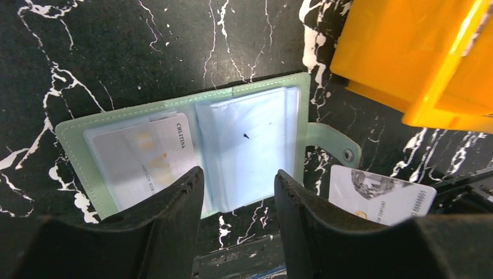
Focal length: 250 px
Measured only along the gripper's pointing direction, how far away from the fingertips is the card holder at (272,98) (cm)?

The approach-axis offset between the TCP and the card holder at (272,98) is 4.6 cm.

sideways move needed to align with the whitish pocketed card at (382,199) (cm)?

With respect to the gripper tips, the lateral displacement of the whitish pocketed card at (382,199) is 8.7 cm to the right.

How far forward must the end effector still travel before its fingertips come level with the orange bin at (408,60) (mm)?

Moving straight along its axis, the tool tip reaches the level of the orange bin at (408,60) after 29 mm.

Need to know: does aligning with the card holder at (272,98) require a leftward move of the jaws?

no

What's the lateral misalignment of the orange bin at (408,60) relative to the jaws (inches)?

Laterally, the orange bin at (408,60) lies away from the gripper tips by 3.4 in to the right.

